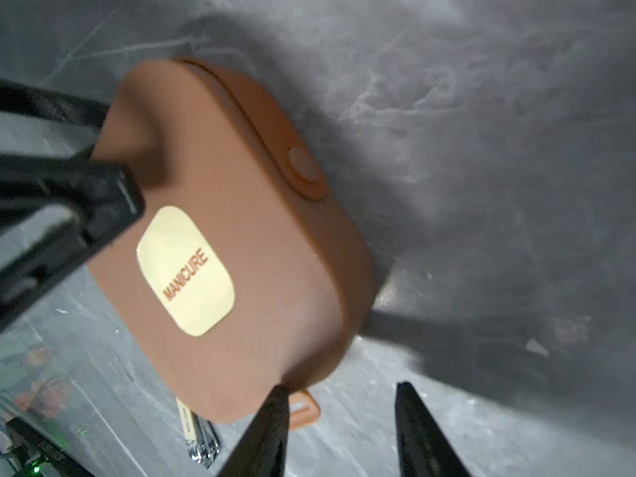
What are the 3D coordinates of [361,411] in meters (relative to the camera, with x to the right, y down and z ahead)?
(0.018, 0.067, 0.118)

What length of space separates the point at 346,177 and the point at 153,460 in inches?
10.09

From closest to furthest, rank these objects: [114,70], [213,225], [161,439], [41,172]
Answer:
[41,172], [213,225], [114,70], [161,439]

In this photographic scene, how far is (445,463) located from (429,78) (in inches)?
3.45

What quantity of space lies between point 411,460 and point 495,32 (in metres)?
0.099

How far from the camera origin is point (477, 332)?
89mm

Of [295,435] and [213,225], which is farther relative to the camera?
[295,435]

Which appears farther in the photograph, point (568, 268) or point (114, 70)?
point (114, 70)

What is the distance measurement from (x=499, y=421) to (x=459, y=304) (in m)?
0.041

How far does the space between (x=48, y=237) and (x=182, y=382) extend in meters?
0.073

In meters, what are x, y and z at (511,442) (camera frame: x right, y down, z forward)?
(0.065, 0.064, 0.094)

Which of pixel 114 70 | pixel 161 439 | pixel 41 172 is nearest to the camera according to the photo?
pixel 41 172

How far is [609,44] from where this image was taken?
6.0 centimetres

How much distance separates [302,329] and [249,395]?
3.8cm

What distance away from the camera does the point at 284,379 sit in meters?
0.094

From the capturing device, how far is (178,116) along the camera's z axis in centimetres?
8.5

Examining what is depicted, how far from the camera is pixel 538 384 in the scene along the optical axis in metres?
0.085

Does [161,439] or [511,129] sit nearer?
[511,129]

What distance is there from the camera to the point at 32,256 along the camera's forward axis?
0.232ft

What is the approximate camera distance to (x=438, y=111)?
0.255 ft

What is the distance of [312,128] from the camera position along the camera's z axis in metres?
0.094

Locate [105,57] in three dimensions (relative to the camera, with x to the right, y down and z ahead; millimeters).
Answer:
(-92, -73, 128)

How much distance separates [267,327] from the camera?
0.091m
